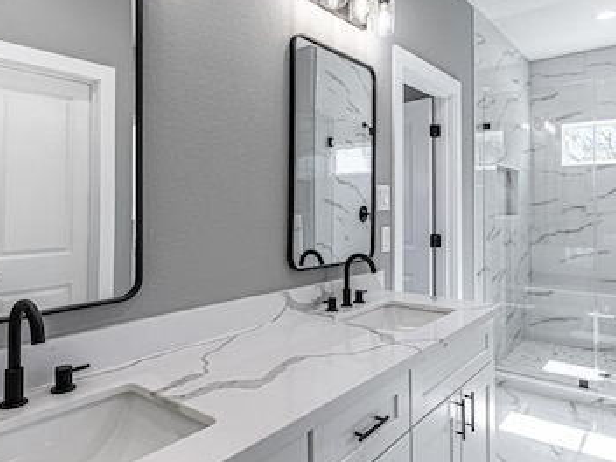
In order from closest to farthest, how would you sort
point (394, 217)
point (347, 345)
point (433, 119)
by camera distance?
point (347, 345) < point (394, 217) < point (433, 119)

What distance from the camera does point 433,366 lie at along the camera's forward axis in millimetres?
1484

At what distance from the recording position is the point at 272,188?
1670mm

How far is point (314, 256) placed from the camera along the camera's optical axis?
6.13 ft

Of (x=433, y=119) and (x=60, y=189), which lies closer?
(x=60, y=189)

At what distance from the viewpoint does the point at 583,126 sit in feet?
13.4

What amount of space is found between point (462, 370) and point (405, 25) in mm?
1658

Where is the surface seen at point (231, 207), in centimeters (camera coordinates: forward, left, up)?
(152, 23, 8)

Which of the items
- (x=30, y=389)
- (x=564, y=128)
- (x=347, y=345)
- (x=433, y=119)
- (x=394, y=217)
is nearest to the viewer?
(x=30, y=389)

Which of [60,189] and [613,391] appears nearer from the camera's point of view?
[60,189]

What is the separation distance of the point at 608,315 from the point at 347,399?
12.4ft

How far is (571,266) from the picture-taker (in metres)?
4.23

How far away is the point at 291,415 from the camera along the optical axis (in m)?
0.94

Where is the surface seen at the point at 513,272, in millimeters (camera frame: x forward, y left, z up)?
(4094, -1649, -315)

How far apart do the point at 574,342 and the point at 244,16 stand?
382 centimetres

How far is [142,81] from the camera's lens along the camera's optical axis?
122cm

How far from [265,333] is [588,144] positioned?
367 centimetres

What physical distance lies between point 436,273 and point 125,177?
2253mm

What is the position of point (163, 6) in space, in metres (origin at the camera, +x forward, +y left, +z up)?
(1.27, 0.38, 0.59)

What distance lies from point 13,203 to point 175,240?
0.42 metres

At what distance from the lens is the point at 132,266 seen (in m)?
1.23

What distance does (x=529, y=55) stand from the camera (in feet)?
14.1

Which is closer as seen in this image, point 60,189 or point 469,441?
point 60,189
